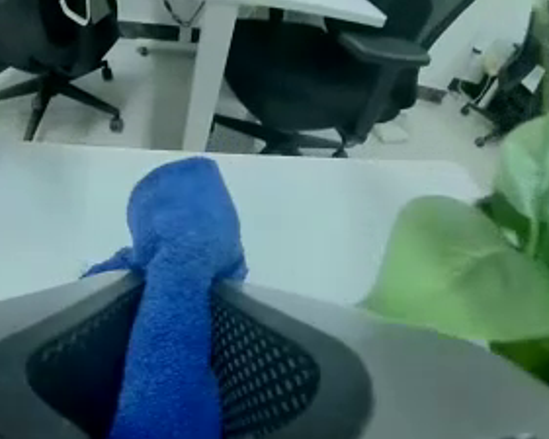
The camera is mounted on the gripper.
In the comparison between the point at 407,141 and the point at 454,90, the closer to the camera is the point at 407,141.
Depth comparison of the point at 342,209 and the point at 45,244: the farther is the point at 342,209.
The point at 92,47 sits 0.672 metres from the camera.
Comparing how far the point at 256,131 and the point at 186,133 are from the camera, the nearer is the point at 186,133.
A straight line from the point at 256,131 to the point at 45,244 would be 1.065 metres long.
